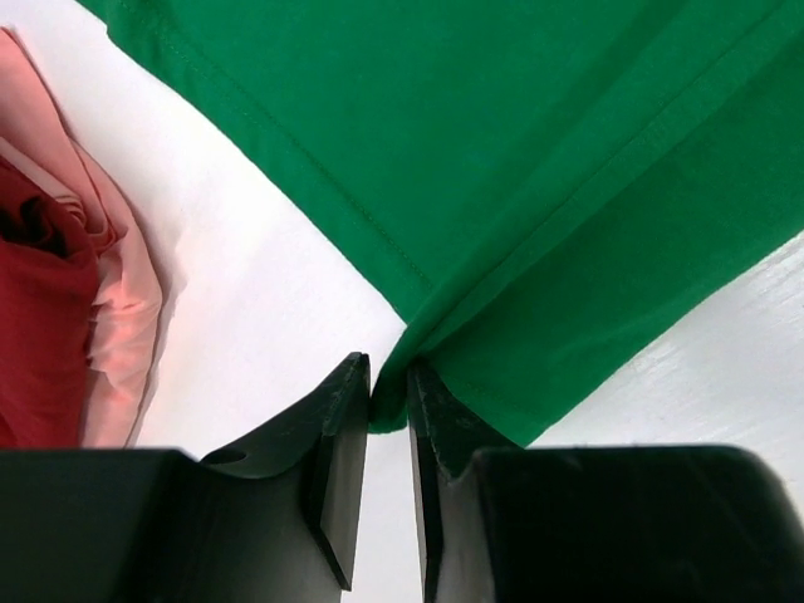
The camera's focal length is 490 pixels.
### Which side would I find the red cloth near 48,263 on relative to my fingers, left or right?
Left.

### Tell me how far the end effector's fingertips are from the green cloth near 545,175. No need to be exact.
7 centimetres.

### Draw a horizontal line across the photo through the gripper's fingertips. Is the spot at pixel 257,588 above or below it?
Below.

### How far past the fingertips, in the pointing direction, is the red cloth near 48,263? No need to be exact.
6 centimetres.

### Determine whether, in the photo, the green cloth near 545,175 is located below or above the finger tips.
Above.

